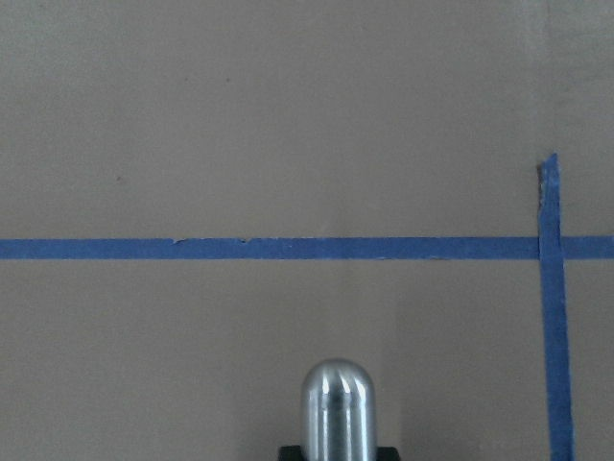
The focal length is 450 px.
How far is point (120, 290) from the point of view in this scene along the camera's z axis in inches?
8.26

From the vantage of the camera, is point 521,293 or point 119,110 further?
point 119,110

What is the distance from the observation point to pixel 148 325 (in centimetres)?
20.7

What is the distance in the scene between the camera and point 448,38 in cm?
20.7

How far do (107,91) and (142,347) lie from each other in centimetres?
12.6

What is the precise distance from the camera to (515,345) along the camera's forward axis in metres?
0.190

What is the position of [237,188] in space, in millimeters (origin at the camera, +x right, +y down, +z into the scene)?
(-33, -21, 209)

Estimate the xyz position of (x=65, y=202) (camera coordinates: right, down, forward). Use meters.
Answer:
(-0.118, -0.015, 0.217)

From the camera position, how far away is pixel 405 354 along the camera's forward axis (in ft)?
0.636

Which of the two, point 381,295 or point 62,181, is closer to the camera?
point 381,295

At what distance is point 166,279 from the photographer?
0.208 m

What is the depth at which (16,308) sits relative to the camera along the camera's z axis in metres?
0.214

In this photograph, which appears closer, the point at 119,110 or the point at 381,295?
the point at 381,295

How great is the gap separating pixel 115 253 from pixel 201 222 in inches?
1.74

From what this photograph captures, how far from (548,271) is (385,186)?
0.258 ft

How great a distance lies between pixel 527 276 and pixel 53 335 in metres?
0.218

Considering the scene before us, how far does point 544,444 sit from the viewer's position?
0.185m

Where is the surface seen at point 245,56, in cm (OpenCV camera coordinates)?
(-3.0, -8.5, 21.6)

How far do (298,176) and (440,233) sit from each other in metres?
0.069

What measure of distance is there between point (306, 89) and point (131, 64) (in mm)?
89

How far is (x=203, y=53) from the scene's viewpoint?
0.218 metres
